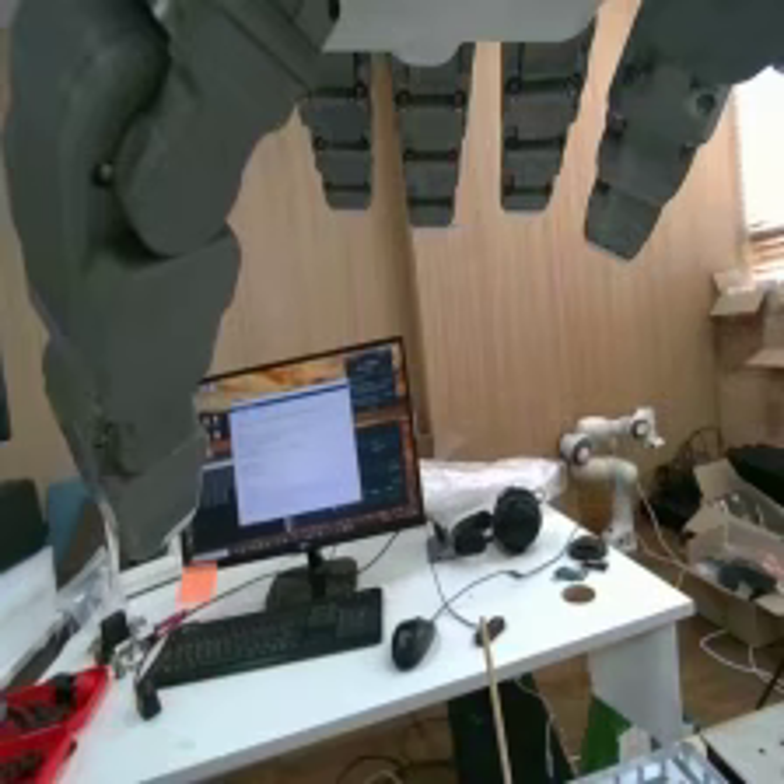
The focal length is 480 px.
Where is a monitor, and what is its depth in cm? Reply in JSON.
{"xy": [309, 456], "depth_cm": 105.5}
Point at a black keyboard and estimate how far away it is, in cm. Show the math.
Location: (253, 642)
Opposite edges: (156, 660), (379, 615)
Size in the image = sqrt((379 - 156)^2 + (660 - 615)^2) = 227 px
Actual size: about 42.2 cm
Depth = focal length * actual size / size in the image = 480 * 42.2 / 227 = 89.2 cm
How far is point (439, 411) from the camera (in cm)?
260.1
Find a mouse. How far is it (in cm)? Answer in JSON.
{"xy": [411, 642], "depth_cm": 77.4}
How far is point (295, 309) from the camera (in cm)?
266.8
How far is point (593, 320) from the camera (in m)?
2.786
